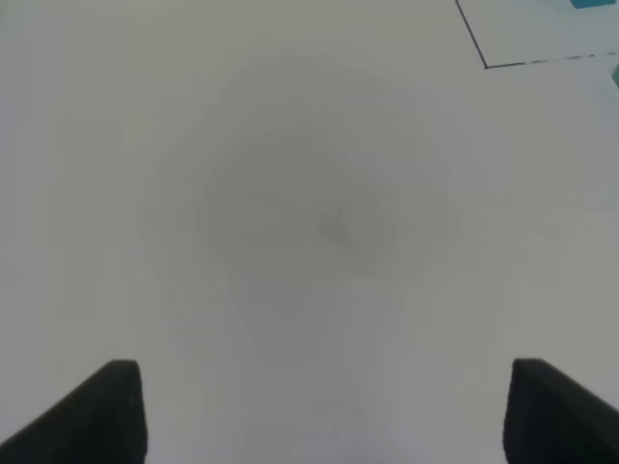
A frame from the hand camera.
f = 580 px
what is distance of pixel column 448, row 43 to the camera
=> Looks like 54.5 cm.
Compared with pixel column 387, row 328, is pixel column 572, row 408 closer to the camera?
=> yes
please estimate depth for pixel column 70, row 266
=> Maybe 40.1 cm.
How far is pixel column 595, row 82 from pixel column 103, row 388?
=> Somewhere around 52.5 cm.
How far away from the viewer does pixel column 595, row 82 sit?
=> About 51.7 cm.
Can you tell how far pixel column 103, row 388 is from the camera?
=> 10.4 cm, roughly.
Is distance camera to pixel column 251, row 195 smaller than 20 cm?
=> no
